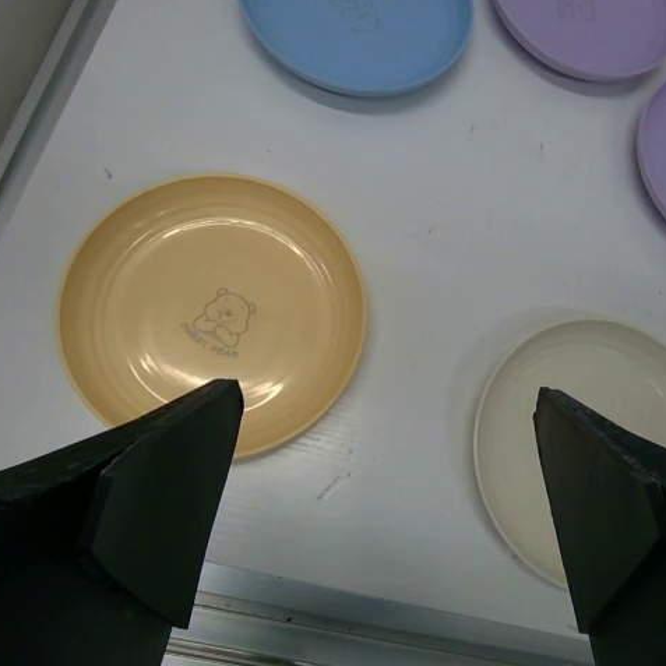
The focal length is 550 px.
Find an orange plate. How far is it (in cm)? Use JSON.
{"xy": [211, 310], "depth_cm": 38.1}
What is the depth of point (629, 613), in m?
0.087
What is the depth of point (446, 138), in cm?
45.8
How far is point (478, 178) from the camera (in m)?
0.455
